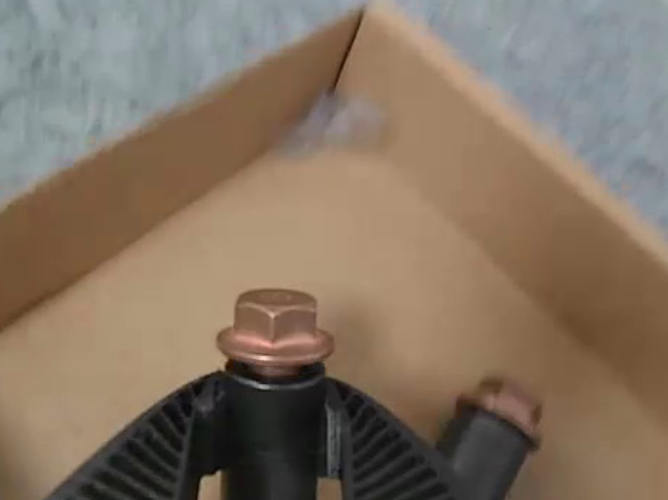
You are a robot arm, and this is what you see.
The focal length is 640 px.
How far is the surface at 627,96 from me, looking through this camera, in centimeters? Round it. Leave out the unit. -> 28
The surface at 152,67 is how far from the camera, in centimeters? Round it. Leave out the unit. -> 22
Which is at a greater distance from the camera, the surface at 651,112 or the cardboard box seen at 130,202? -> surface at 651,112
what is the distance from camera to the surface at 488,366 minus the distance to the surface at 0,297
Answer in centimeters. Round it. Leave out the unit. -> 3
Is it the case that the surface at 85,317 lies farther from the camera than the surface at 126,82? Return a boolean. -> false
What's the length of the vector from the surface at 152,67 to the cardboard box seen at 130,202, in centimeters? Round it. Leave out the unit. -> 7
Using depth, how far is the surface at 126,82 from the surface at 488,366, in centimeters? Round it. Leave out the unit. -> 15
